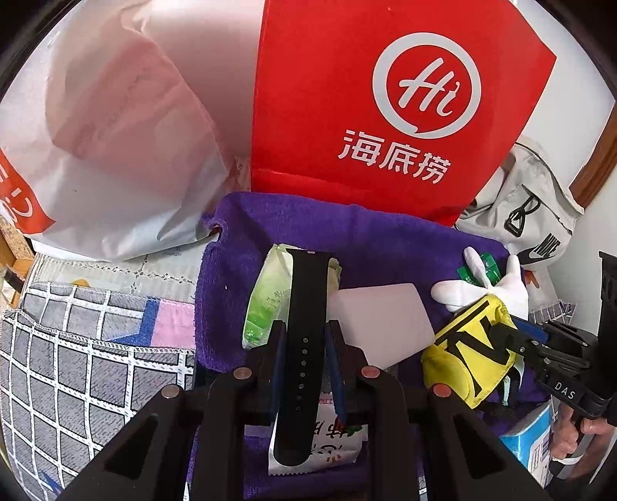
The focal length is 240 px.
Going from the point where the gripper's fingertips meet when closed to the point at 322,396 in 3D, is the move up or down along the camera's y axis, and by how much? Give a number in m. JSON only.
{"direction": "down", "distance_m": 0.038}

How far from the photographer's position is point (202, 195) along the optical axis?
167 mm

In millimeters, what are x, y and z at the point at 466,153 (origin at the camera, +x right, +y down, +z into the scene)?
(137, -97, 149)

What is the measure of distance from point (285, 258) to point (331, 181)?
0.257 ft

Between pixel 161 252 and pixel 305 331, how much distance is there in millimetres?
142

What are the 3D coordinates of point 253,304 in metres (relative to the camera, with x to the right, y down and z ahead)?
(-0.031, 0.022, 0.142)

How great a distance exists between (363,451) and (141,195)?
0.22 metres

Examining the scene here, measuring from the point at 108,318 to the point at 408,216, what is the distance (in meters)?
0.28

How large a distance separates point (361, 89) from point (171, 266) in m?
0.19

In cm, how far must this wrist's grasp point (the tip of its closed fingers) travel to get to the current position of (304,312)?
1.0

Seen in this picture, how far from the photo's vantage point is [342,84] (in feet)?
0.38

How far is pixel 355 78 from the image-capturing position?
0.11 m

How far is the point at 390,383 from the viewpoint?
71 mm

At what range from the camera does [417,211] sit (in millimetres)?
209

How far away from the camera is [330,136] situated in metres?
0.15

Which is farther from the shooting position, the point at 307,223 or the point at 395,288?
the point at 307,223

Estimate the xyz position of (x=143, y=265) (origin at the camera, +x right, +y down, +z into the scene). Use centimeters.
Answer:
(-13.6, -0.2, 16.6)

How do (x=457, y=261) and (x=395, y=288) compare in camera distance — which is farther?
(x=457, y=261)

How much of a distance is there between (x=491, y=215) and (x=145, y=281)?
37.9cm

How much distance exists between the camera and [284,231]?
181mm

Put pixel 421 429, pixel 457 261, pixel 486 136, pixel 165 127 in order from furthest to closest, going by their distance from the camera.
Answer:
pixel 457 261
pixel 486 136
pixel 165 127
pixel 421 429

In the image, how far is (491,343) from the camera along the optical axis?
0.15m

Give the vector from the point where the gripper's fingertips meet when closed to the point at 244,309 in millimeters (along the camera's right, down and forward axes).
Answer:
(-37, -9, 10)

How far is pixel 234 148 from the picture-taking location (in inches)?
7.42

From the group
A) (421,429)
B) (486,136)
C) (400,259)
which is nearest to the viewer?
(421,429)

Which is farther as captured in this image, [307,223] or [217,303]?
[307,223]

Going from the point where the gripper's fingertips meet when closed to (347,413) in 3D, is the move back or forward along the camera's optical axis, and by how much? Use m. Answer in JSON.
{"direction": "back", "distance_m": 0.064}
